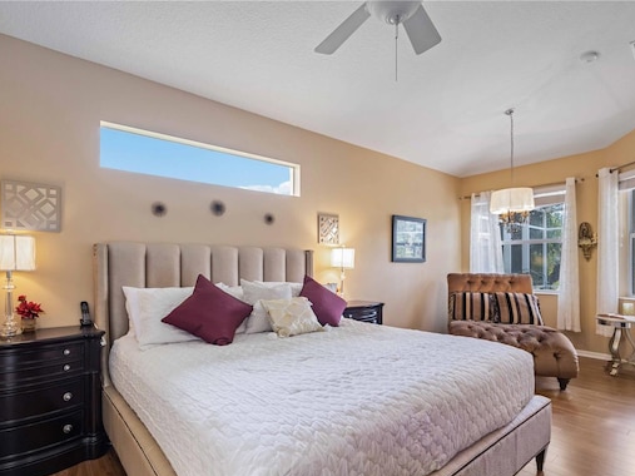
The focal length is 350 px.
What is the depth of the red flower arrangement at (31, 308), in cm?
235.9
